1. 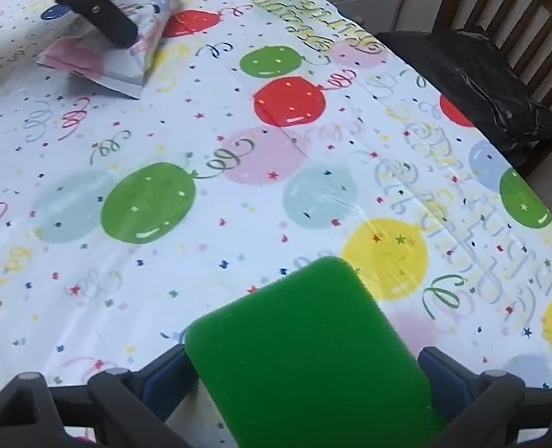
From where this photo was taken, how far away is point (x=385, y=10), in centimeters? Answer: ~89.3 cm
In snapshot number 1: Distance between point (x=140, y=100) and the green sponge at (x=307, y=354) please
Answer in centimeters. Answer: ~18.2 cm
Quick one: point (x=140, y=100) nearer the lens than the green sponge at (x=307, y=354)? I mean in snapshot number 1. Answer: No
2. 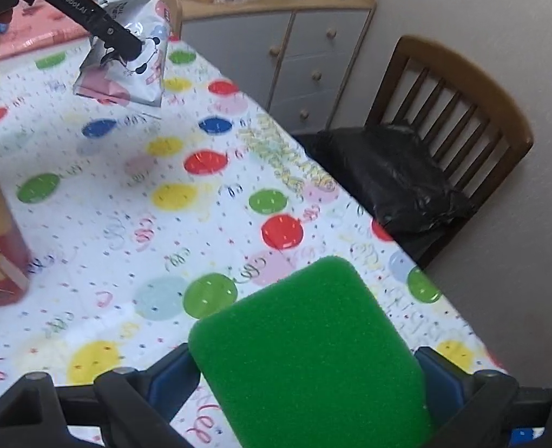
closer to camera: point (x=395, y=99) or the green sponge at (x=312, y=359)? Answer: The green sponge at (x=312, y=359)
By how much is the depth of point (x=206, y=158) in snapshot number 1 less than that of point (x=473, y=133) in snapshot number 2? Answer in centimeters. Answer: 67.2 cm
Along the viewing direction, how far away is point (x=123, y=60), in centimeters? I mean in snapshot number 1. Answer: ~22.4 cm
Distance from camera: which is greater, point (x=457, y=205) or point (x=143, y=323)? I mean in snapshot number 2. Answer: Point (x=457, y=205)
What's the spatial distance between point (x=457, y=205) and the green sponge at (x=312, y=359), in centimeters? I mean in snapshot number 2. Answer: ~84.6 cm
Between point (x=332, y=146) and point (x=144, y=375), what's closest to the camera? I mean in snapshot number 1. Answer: Point (x=144, y=375)
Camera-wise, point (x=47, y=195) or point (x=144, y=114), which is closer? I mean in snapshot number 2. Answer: Point (x=47, y=195)
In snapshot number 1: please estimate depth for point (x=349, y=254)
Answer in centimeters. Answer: ~18.2 cm
